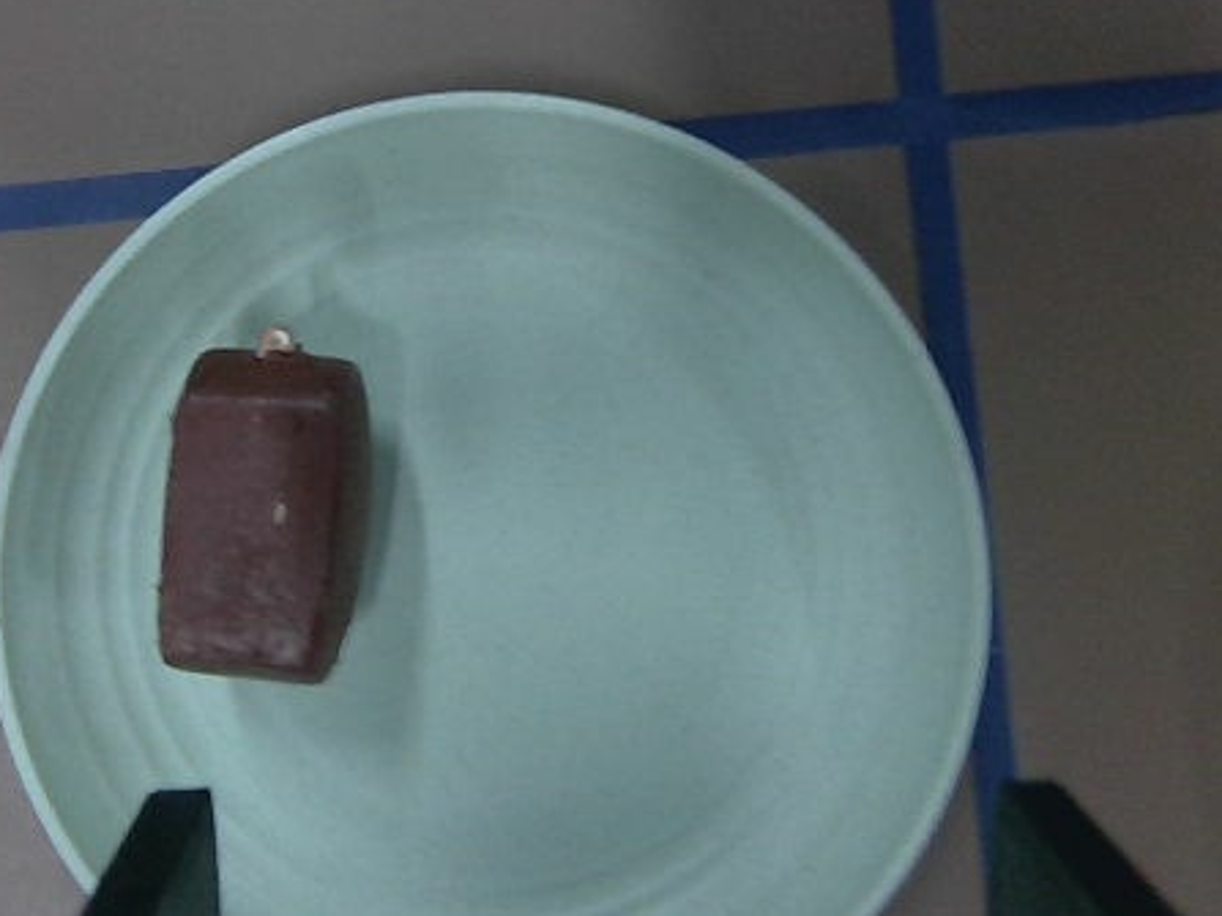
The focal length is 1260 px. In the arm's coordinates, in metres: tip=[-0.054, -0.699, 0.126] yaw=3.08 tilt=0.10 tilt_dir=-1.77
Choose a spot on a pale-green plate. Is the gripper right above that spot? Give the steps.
Pale-green plate: pixel (627, 753)
Where the gripper would land: (548, 622)
Gap right in the picture ~ 0.017 m
Gap up in the picture ~ -0.029 m
Picture right, in the arm's axes = (cos(yaw), sin(yaw)) = (cos(3.08), sin(3.08)) = (-0.998, 0.062)
Picture up, in the arm's axes = (-sin(yaw), cos(yaw)) = (-0.062, -0.998)
Move = gap right * picture right + gap up * picture up = 0.017 * (-0.998, 0.062) + (-0.029) * (-0.062, -0.998) = (-0.015, 0.030) m
Target = tip + move = (-0.054, -0.699) + (-0.015, 0.030) = (-0.069, -0.669) m
Length of the move = sqrt((-0.015)**2 + 0.030**2) = 0.034 m
Lined up (within 0.02 m)? 0.034 >= 0.02, so no
